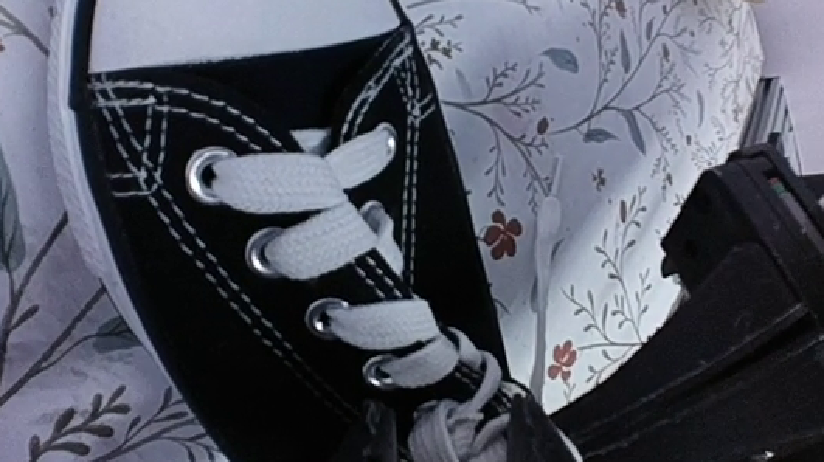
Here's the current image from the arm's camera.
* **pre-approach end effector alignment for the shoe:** Left by 30 mm, up by 49 mm.
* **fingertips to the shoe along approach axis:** 8 mm.
